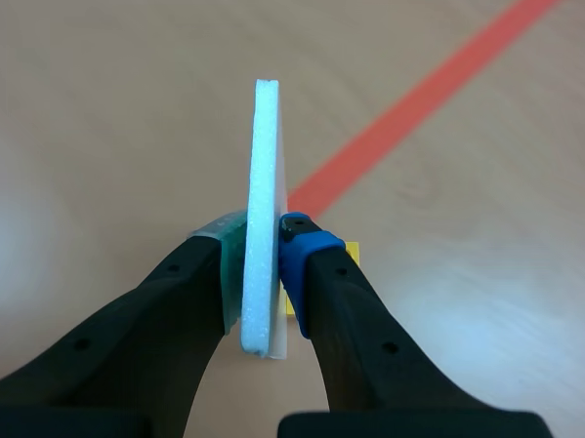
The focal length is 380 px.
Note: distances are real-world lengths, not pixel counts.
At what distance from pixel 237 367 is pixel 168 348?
0.109m

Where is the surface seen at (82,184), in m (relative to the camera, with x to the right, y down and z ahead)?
(-0.117, -0.019, 0.215)

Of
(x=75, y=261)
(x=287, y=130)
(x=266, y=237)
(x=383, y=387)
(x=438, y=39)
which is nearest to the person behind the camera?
(x=383, y=387)

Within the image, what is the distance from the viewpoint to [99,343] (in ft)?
0.206

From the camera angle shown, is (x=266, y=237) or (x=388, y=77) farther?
(x=388, y=77)

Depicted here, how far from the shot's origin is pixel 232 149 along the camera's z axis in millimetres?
222

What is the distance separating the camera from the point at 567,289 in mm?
189

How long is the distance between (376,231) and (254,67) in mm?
130

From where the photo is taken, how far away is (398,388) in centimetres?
5.5

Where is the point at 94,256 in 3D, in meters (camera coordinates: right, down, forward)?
(-0.103, 0.019, 0.200)

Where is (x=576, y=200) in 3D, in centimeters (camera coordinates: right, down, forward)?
(16.0, -1.0, 20.7)

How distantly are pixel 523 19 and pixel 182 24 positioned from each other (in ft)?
0.771

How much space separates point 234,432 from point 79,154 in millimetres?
172

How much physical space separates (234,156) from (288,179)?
3.4 cm

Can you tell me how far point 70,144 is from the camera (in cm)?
22.5

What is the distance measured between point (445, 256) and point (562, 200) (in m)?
0.078

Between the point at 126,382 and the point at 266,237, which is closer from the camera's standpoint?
the point at 126,382

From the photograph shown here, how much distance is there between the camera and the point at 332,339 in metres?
0.080

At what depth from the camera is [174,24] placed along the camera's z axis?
0.258 meters

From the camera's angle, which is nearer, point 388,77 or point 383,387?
point 383,387

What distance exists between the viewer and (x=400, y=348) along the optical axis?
0.063 metres

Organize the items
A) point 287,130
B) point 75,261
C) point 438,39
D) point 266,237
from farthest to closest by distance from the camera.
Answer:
point 438,39
point 287,130
point 75,261
point 266,237

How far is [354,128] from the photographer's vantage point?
22.6 centimetres
